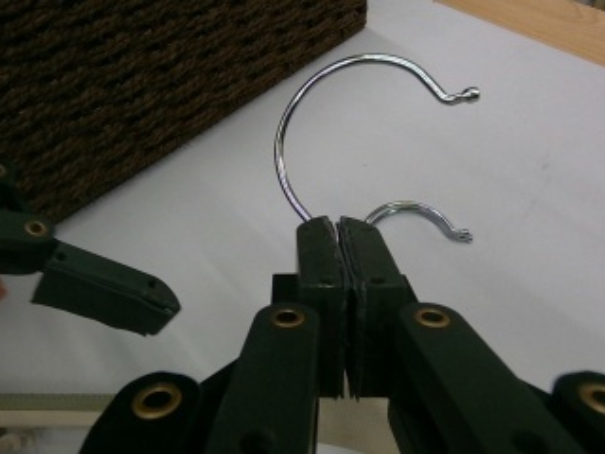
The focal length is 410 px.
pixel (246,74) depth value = 26.0 cm
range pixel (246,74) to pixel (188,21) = 5.3 cm
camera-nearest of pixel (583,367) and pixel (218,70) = pixel (583,367)
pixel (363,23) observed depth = 30.8 cm
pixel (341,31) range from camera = 29.5 cm
